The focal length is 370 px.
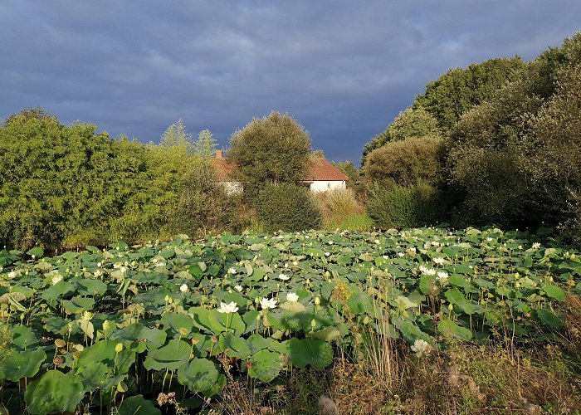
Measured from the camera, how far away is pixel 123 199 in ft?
30.6

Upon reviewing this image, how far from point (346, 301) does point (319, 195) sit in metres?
13.0

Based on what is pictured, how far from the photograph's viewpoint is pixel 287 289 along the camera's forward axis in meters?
3.64

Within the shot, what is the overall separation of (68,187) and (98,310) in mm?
6465

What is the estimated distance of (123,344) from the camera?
1912 mm

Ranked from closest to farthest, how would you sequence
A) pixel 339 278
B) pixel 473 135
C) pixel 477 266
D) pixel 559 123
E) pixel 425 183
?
pixel 339 278, pixel 477 266, pixel 559 123, pixel 473 135, pixel 425 183

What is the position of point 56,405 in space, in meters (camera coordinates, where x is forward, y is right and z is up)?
(1.57, -1.00, -0.85)

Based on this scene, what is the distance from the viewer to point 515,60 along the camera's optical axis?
76.2 ft

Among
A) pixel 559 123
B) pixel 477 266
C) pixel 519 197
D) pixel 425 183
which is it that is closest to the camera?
pixel 477 266

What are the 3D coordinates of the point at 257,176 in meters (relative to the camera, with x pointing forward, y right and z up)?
(14.21, -1.26, 1.20)

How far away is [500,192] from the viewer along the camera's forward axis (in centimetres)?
968

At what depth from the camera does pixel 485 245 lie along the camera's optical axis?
6.00 metres

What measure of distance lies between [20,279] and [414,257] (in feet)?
15.8

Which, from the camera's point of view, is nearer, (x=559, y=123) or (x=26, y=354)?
(x=26, y=354)

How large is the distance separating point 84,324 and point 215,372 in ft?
2.82

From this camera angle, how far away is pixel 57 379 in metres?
1.64

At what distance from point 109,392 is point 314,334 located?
1102 mm

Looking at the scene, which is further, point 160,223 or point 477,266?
point 160,223

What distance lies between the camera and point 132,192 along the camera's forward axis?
9.45 m

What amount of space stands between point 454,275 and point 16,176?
888 cm

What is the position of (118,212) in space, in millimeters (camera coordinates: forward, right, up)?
(9227, -4310, -135)

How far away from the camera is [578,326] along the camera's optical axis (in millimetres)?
2654

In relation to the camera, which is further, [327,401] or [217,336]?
[217,336]
